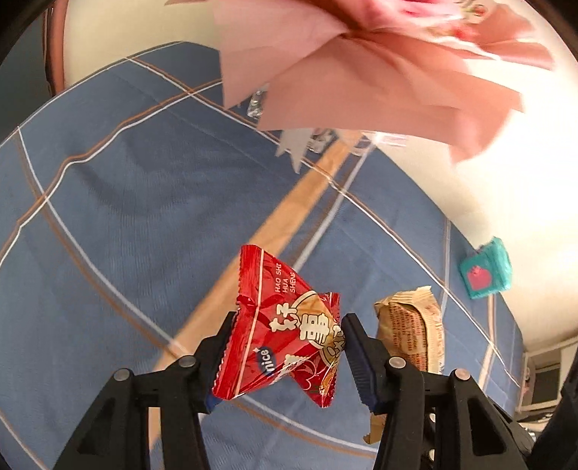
quick check: the spot at x=269, y=333 or the spot at x=96, y=186 closer to cam?
spot at x=269, y=333
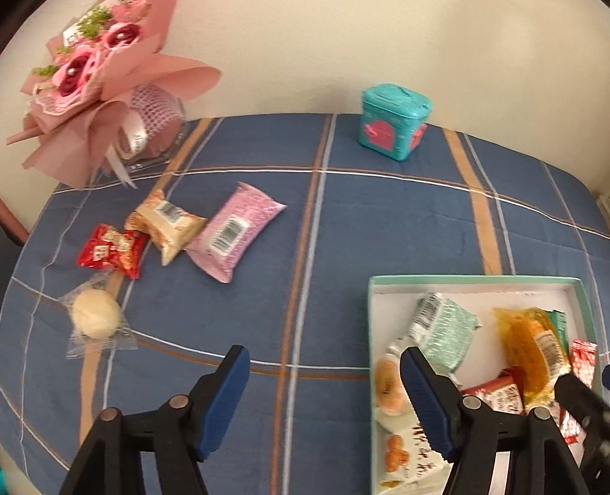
quick check: the spot at x=387, y=321 or the spot at x=190, y=461 closer to cam?
spot at x=190, y=461
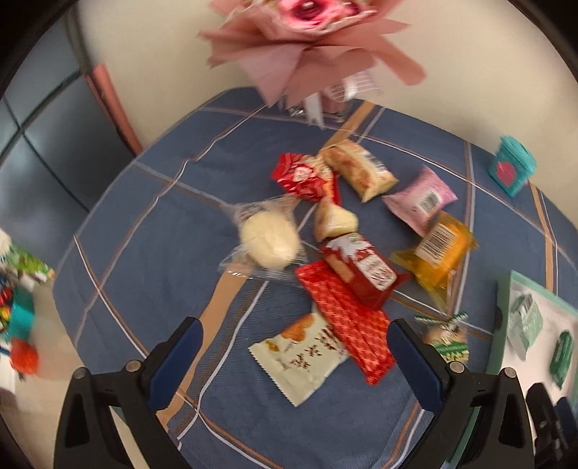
quick check: the spot at x=312, y=259 or the spot at x=397, y=331 closer to cam?
spot at x=397, y=331
